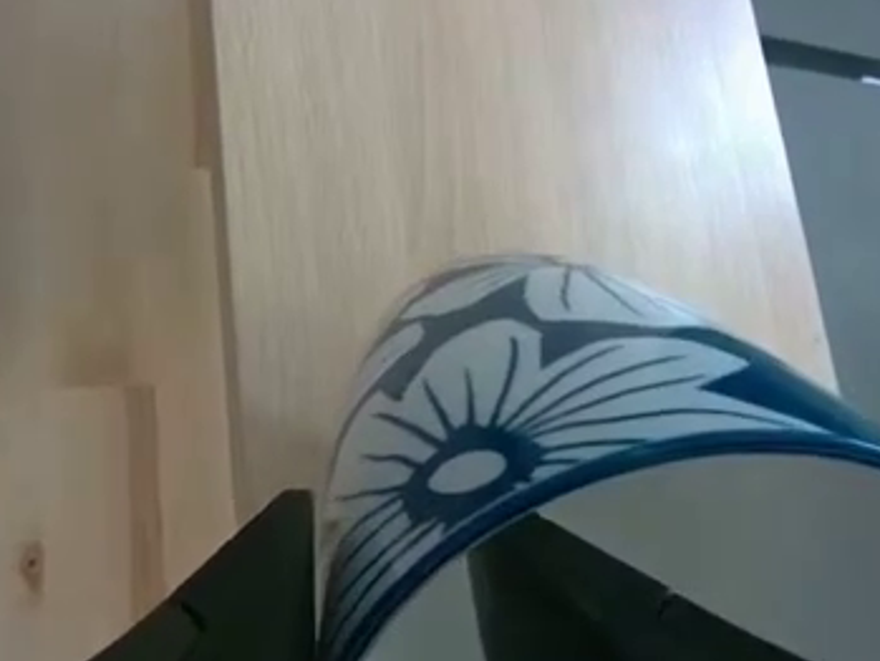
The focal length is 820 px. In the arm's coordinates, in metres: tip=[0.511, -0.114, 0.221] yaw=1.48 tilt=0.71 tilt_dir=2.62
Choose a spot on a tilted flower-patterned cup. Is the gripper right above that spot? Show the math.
Tilted flower-patterned cup: at (591, 442)
Where the gripper would land: (412, 520)
Error right in the picture: about 0.005 m
Error up in the picture: about 0.004 m
Picture right, in the arm's axes = (cos(yaw), sin(yaw)) = (cos(1.48), sin(1.48)) = (0.091, 0.996)
Picture up, in the arm's axes = (-sin(yaw), cos(yaw)) = (-0.996, 0.091)
Move = error right * picture right + error up * picture up = 0.005 * (0.091, 0.996) + 0.004 * (-0.996, 0.091) = (-0.004, 0.005) m
Target = tip + move = (0.511, -0.114) + (-0.004, 0.005) = (0.507, -0.109) m
Distance to move = sqrt((-0.004)^2 + 0.005^2) = 0.006 m
Lined up (within 0.02 m)? 0.006 < 0.02, so yes
